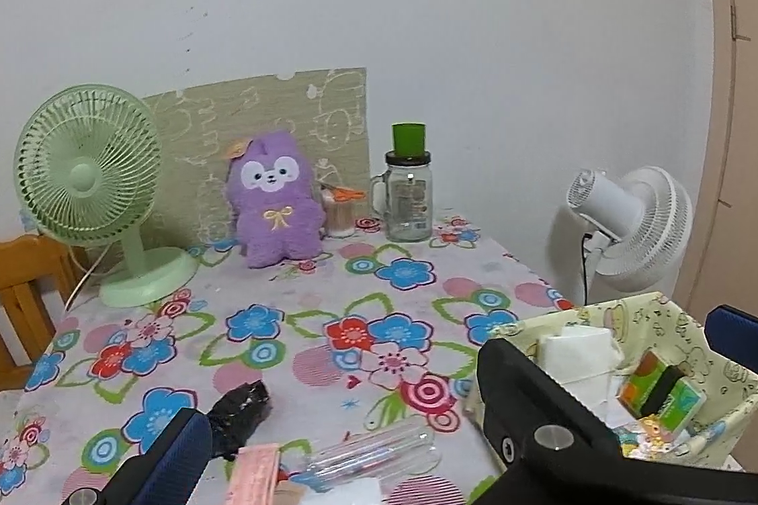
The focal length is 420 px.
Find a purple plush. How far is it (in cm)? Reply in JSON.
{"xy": [276, 203], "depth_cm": 60.1}
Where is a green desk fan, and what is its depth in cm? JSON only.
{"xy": [95, 190], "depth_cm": 40.9}
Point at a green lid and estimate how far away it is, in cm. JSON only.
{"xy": [408, 140], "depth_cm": 60.0}
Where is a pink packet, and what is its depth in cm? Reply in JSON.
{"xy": [250, 498], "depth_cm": 26.7}
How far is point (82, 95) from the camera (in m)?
0.357
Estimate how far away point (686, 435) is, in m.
0.278
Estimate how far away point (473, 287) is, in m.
0.544
